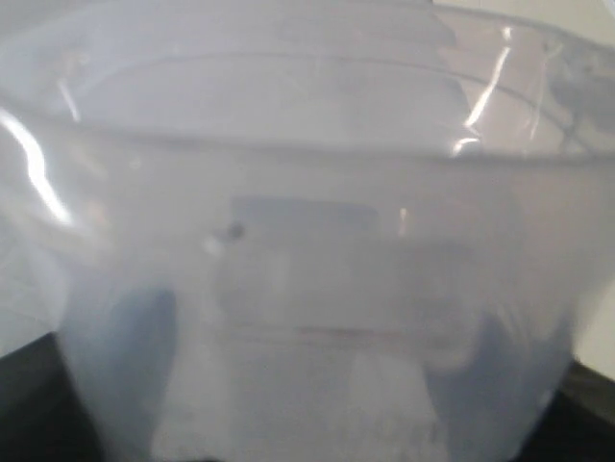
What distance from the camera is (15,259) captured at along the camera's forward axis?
461 millimetres
